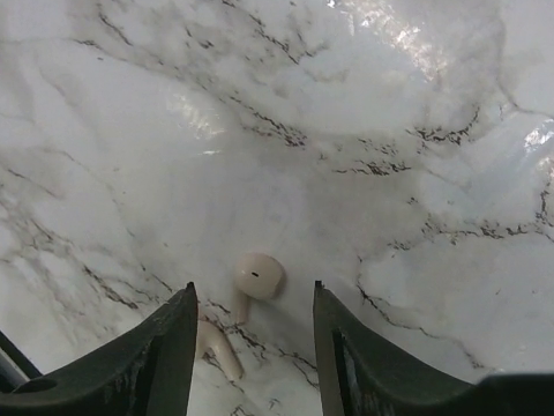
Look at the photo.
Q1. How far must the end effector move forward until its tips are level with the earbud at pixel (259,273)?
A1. Something like 1.9 cm.

